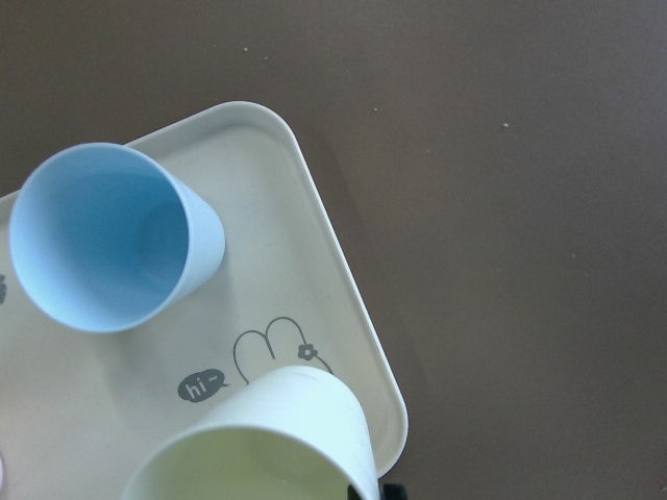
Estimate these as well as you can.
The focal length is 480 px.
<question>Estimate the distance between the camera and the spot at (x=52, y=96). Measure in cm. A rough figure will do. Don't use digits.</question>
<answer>twenty-nine centimetres</answer>
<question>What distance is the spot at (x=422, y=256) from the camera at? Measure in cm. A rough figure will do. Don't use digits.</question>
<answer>twenty-seven centimetres</answer>
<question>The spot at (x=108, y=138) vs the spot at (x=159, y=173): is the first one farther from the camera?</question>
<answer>yes</answer>
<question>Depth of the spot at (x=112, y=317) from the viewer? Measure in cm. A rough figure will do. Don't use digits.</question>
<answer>twenty-one centimetres</answer>
